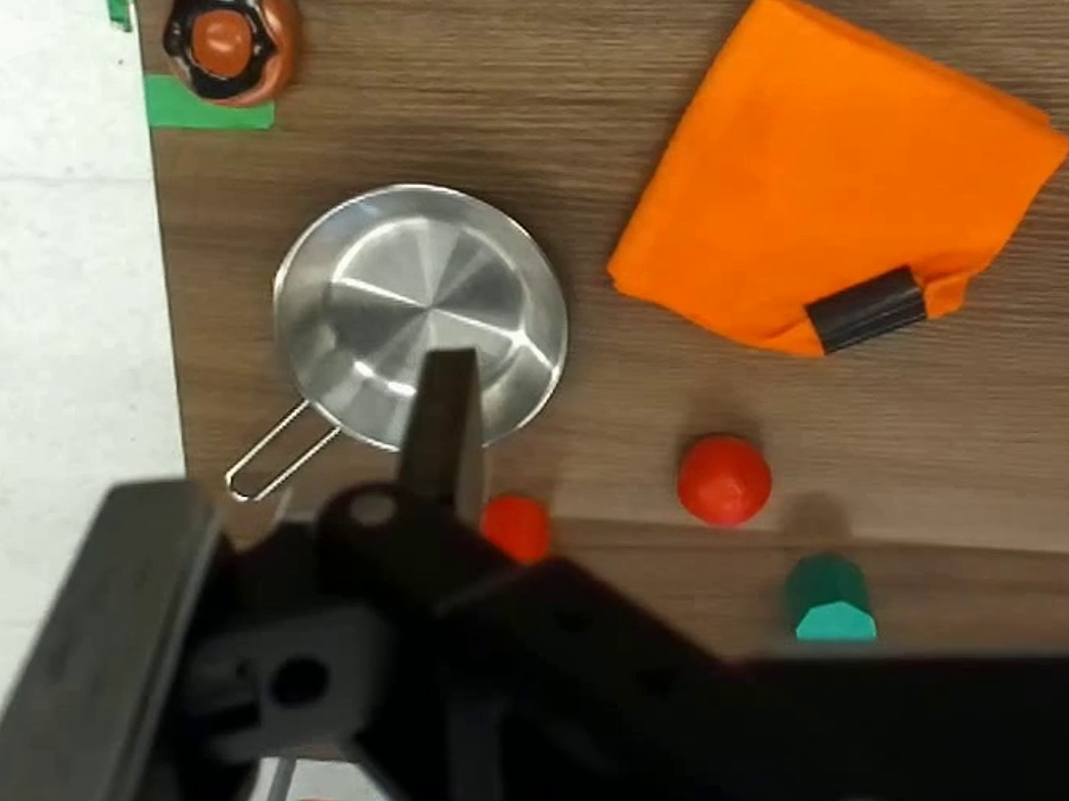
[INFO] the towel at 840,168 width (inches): 6.2
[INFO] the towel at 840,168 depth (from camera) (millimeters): 531
